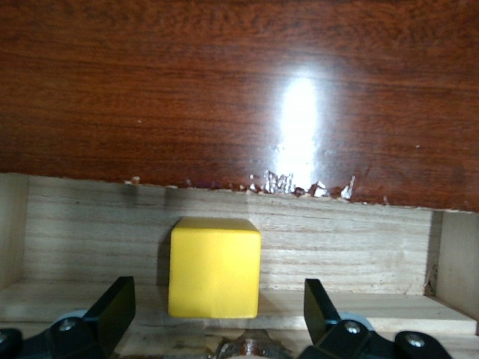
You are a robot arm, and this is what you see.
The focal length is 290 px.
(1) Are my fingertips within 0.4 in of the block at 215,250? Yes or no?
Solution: no
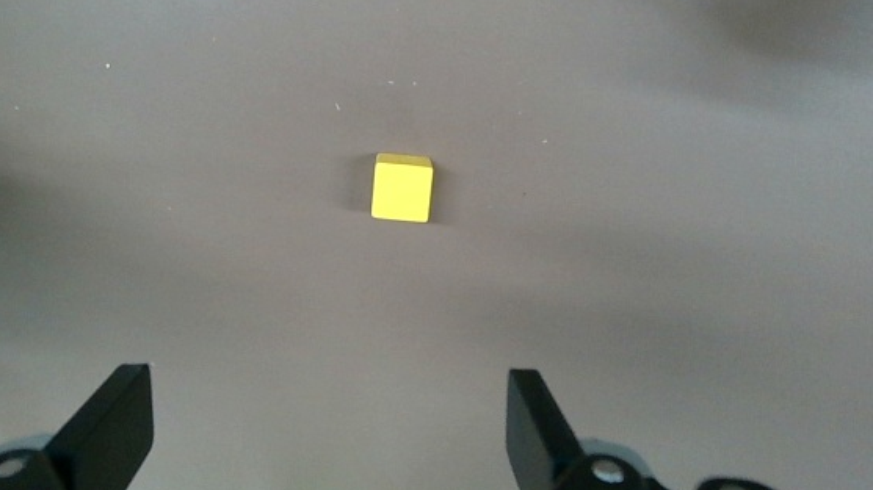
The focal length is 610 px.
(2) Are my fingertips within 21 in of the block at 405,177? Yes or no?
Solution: yes
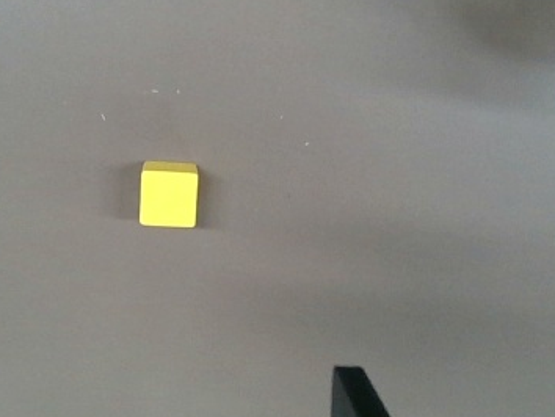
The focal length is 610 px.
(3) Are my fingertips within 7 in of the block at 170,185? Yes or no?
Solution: no
